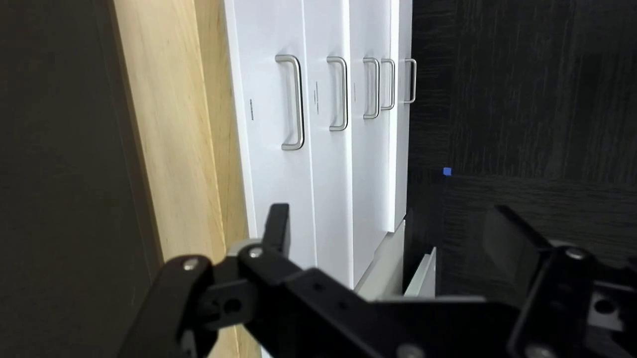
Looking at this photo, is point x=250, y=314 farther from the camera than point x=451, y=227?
No.
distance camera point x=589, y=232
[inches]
39.4 inches.
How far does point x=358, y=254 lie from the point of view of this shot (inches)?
29.1 inches.
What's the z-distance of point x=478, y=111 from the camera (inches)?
40.8 inches.
